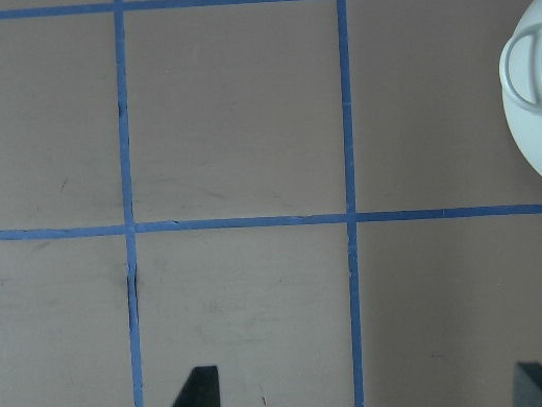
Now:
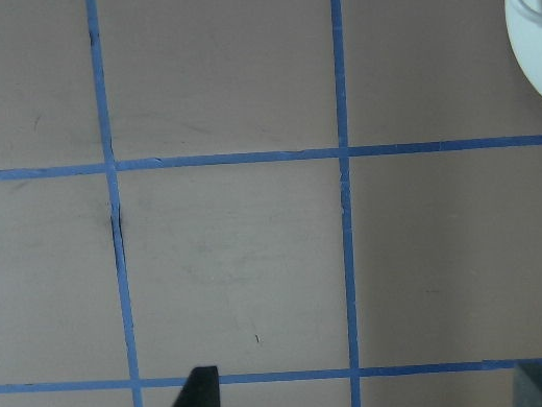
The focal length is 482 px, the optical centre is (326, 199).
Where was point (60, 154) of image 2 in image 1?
[83, 216]
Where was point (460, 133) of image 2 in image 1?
[462, 202]
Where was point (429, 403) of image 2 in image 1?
out of view
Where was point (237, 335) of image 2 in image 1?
[244, 396]
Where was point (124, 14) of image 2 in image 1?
[151, 88]
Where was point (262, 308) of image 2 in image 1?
[269, 369]
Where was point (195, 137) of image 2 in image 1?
[211, 202]
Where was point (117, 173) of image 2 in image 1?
[135, 235]
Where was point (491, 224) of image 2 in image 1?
[494, 290]
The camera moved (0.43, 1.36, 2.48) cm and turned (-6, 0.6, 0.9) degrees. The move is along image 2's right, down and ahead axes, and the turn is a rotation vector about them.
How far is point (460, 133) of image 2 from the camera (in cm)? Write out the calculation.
Match in image 1: (462, 202)
Lens distortion: small
Without the rotation = (462, 202) rotated by (6, -0.6, -0.9) degrees = (457, 149)
Shift in y = 149 - 133 = 16 px
Pixels from centre = 149 - 199 = -50 px
Depth = (focal length · move down - pixels from centre · move ahead) / shift = (482 · 1.36 - (-50) · 2.48) / 16 = (655.52 - (-124)) / 16 = 779.52 / 16 = 48.7 cm
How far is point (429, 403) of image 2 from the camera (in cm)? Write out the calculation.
Match in image 1: out of view, so can't triangulate
Depth ≈ 52.6 cm
